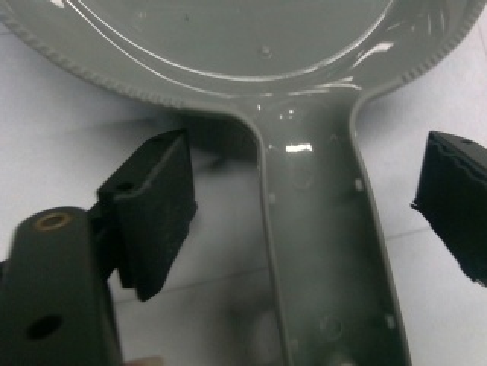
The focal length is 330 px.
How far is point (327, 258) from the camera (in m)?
0.088
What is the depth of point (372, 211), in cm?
9.0
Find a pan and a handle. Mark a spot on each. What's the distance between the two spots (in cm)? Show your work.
Pan: pixel (280, 64), depth ≈ 11.5 cm
Handle: pixel (341, 324), depth ≈ 8.3 cm
Offset across the image ≈ 7.8 cm
Depth offset = 11.5 − 8.3 = 3.2 cm
Distance = √(offset across the image² + depth offset²) = √(7.8² + 3.2²) = 8.4 cm
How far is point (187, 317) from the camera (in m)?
0.106
